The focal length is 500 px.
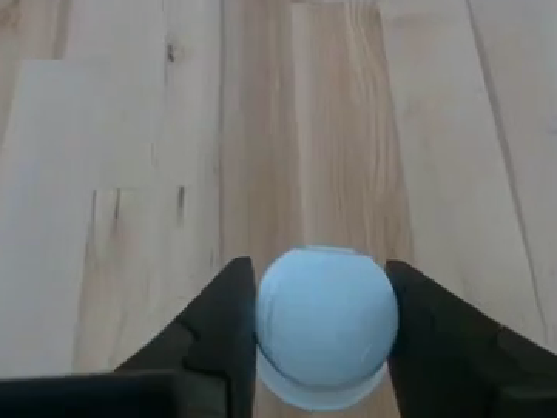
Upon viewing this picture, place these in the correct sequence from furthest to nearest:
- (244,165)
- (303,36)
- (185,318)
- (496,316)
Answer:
1. (303,36)
2. (244,165)
3. (496,316)
4. (185,318)

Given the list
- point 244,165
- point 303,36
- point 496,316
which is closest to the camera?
point 496,316

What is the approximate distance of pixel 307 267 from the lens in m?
0.092

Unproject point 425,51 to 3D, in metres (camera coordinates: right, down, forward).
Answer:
(0.070, -0.075, 0.233)

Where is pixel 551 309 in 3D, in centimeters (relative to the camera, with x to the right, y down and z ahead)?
(10.3, 3.8, 18.7)

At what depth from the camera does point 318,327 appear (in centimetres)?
8.7

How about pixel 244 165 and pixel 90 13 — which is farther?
pixel 90 13

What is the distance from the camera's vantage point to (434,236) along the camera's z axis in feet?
0.653

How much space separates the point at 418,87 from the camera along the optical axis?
0.742 feet

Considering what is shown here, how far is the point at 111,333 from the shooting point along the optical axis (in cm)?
19.0

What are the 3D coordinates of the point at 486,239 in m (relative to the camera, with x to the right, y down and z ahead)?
(0.083, 0.012, 0.198)

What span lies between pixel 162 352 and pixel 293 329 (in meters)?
0.028

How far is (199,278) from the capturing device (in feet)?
0.645

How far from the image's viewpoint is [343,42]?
0.777 ft

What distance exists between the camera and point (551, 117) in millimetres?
217

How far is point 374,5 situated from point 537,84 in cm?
8.7

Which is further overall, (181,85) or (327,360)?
(181,85)

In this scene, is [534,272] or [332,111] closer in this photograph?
[534,272]

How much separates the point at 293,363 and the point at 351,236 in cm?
11.8

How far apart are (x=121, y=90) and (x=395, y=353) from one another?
188mm

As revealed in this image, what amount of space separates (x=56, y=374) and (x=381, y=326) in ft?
0.473

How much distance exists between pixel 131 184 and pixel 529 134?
6.84 inches

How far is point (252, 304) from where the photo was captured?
0.081m
